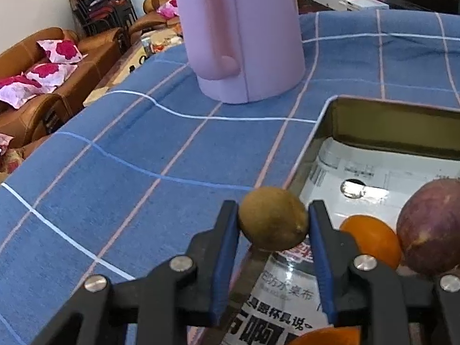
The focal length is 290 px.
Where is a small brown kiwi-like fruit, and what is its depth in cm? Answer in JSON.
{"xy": [274, 223], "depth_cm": 10.5}
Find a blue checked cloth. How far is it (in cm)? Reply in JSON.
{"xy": [93, 182], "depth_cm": 21.6}
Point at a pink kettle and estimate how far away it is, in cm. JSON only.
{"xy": [234, 3], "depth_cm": 25.2}
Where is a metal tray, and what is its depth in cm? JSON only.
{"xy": [398, 116], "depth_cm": 20.0}
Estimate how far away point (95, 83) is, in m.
2.080
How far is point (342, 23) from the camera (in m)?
0.371
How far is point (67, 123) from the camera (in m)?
0.277
